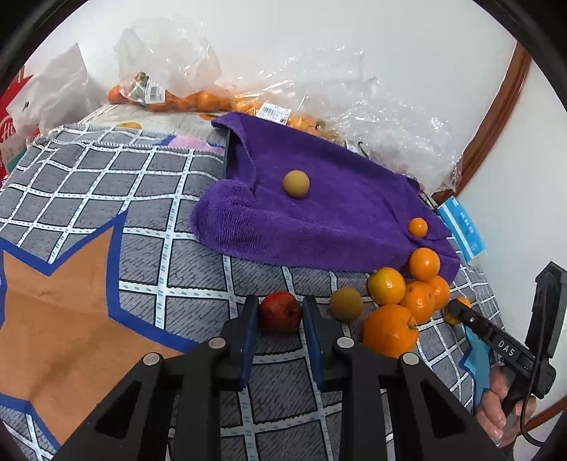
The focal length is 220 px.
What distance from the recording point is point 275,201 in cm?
19.4

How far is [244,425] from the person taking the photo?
0.078 meters

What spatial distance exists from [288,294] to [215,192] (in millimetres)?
76

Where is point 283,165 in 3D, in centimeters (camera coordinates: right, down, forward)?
(0.4, -10.2, 25.8)

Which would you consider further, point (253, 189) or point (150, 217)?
point (253, 189)

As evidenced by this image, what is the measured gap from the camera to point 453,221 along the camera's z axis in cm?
37.8

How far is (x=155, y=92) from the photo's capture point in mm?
221

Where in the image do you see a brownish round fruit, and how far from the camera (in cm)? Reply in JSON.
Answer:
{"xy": [345, 304], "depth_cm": 13.9}

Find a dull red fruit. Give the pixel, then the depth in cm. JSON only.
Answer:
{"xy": [280, 311], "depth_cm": 10.9}

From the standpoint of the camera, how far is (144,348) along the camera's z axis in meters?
0.085

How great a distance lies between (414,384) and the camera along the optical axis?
0.049 meters

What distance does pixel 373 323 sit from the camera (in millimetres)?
131

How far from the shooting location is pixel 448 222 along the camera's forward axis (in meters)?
0.389

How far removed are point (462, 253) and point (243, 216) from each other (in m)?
0.472

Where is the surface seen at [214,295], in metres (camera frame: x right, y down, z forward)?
(-0.038, 0.028, 0.121)

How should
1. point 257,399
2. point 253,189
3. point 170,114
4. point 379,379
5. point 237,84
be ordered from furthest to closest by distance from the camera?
point 237,84, point 170,114, point 253,189, point 257,399, point 379,379

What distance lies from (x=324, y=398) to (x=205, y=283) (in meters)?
0.097

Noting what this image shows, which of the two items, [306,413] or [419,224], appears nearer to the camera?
[306,413]

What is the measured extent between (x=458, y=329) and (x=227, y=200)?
30.4 centimetres
